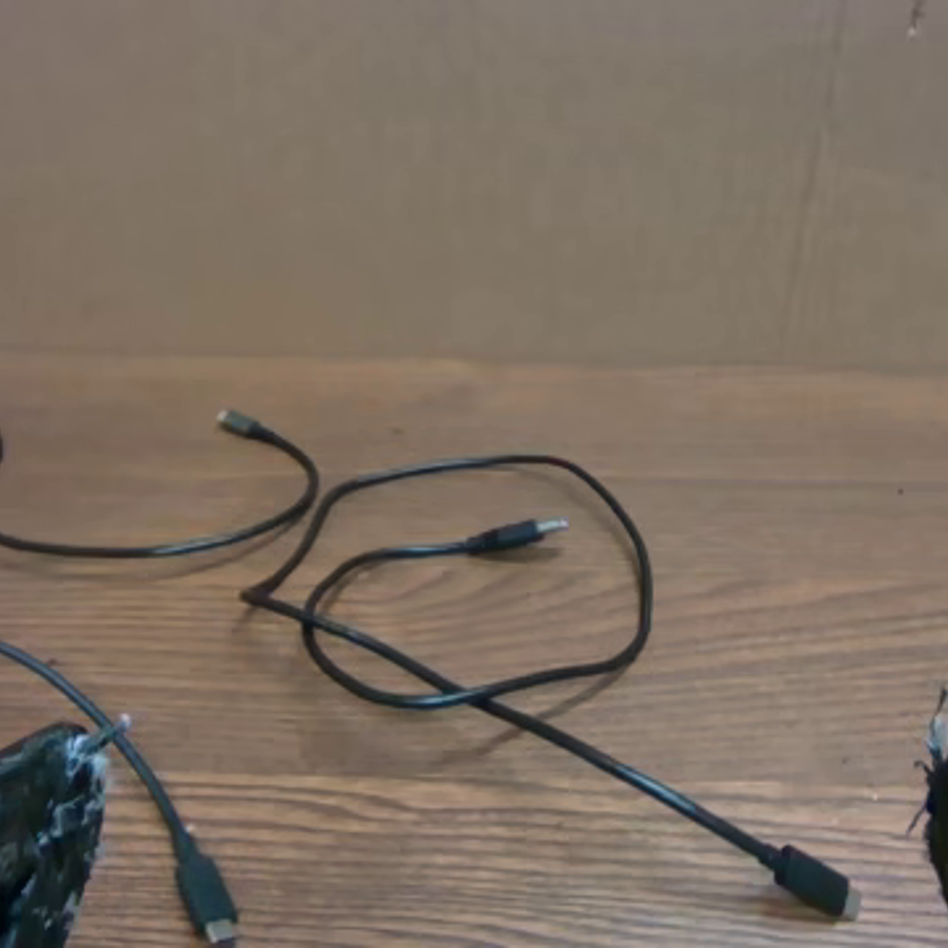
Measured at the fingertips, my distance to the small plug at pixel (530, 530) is 324 mm.
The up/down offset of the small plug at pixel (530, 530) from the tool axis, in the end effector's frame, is 136 mm down.
